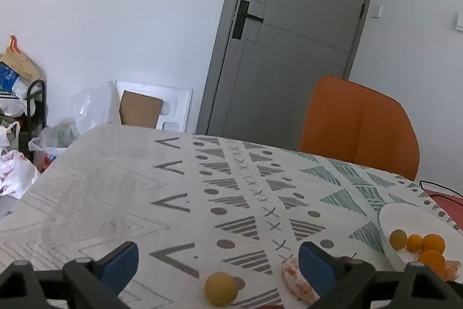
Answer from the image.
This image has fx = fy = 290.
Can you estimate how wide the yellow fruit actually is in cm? Around 2.9 cm, I'd say.
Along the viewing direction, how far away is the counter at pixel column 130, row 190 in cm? 32.6 cm or so.
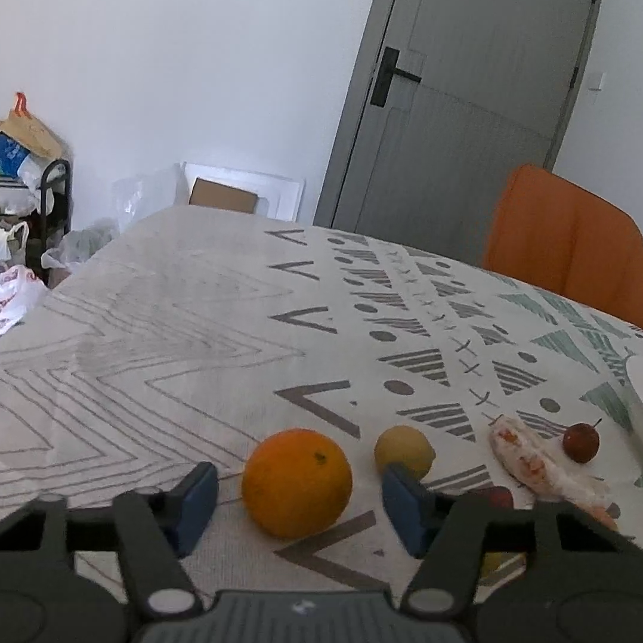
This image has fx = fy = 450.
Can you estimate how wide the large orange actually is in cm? Around 4.0 cm, I'd say.
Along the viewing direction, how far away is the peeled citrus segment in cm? 21.0 cm or so.
